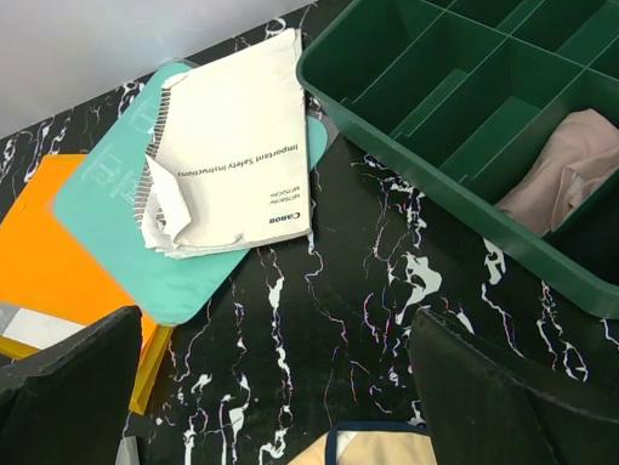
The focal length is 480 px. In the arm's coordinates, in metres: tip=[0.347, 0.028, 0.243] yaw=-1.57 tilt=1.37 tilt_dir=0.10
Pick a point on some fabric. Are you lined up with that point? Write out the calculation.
Fabric: pixel (588, 147)
Going straight down, the gripper lands at: (416, 416)
Error right in the image ≈ 0.141 m
Error up in the image ≈ 0.150 m
Image right, in the arm's axes = (cos(yaw), sin(yaw)) = (cos(-1.57), sin(-1.57)) = (0.001, -1.000)
Image up, in the arm's axes = (-sin(yaw), cos(yaw)) = (1.000, 0.001)
Move = error right × image right + error up × image up = 0.141 × (0.001, -1.000) + 0.150 × (1.000, 0.001) = (0.150, -0.141) m
New position = tip + move = (0.347, 0.028) + (0.150, -0.141) = (0.497, -0.113) m
Length of the move = √(0.150² + (-0.141)²) = 0.206 m
Lined up (within 0.02 m)? 0.206 ≥ 0.02, so no
